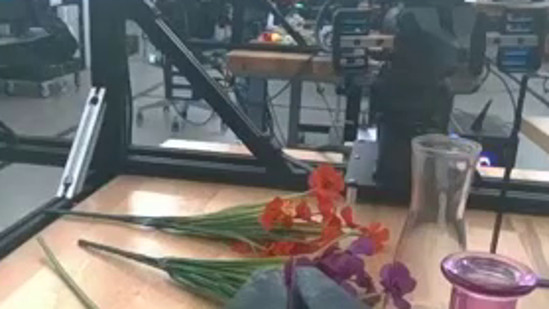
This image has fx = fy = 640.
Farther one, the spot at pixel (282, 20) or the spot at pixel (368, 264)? The farther one is the spot at pixel (282, 20).
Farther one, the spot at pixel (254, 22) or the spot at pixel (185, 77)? The farther one is the spot at pixel (254, 22).
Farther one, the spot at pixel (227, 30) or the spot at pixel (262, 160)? The farther one is the spot at pixel (227, 30).
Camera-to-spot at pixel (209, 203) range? Its depth is about 71.2 cm.
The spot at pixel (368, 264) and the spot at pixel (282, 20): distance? Best guess: 168.4 cm.
